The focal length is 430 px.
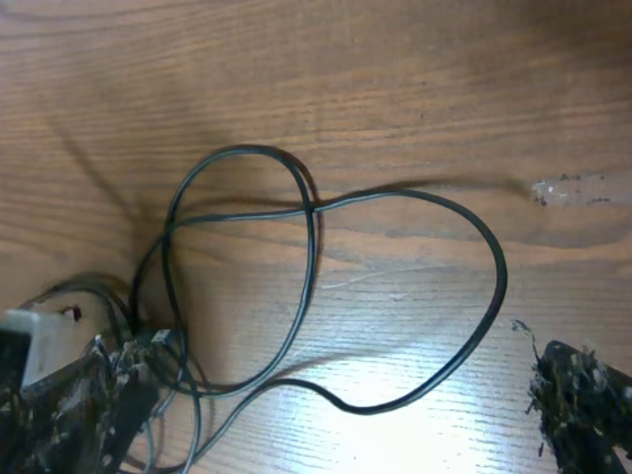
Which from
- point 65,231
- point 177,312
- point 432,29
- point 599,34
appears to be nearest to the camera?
point 599,34

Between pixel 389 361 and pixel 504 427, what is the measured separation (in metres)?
0.08

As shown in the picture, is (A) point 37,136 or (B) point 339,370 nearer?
(B) point 339,370

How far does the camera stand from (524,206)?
0.24 meters

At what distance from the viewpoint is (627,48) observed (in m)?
0.22

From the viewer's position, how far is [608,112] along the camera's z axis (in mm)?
226

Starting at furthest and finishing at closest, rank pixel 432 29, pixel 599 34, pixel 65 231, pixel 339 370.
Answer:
pixel 65 231, pixel 339 370, pixel 432 29, pixel 599 34

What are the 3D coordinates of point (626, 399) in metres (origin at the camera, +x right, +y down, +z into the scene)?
(0.049, 0.026, 0.068)

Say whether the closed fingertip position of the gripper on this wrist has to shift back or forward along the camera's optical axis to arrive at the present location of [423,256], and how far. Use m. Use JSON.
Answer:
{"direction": "forward", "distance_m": 0.170}

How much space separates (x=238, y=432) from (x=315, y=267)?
143mm

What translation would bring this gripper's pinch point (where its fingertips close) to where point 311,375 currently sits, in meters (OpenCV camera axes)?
(-0.002, 0.062, 0.203)

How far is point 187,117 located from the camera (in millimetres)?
322

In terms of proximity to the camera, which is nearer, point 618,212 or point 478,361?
point 618,212

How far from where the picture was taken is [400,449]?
27.7 cm

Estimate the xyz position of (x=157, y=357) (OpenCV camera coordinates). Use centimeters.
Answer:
(-12.9, 9.8, 34.6)

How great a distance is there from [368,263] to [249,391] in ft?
0.44

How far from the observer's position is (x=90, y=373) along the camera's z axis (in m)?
0.09

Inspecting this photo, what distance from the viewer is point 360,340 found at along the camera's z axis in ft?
0.93

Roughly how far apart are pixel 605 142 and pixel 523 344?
0.390ft

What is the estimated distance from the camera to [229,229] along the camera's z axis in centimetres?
31.4

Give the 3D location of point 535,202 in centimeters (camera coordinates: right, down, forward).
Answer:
(12.3, -2.0, 24.1)

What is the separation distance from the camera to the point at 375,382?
0.28 m

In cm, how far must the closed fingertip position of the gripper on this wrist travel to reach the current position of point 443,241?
18.5

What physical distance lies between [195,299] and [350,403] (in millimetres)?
139

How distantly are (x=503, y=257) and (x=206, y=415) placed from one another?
0.25m

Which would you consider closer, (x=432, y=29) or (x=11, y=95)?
(x=432, y=29)

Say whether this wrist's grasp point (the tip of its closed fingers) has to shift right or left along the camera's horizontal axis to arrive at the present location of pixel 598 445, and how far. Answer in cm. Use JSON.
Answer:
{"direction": "right", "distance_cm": 4.6}
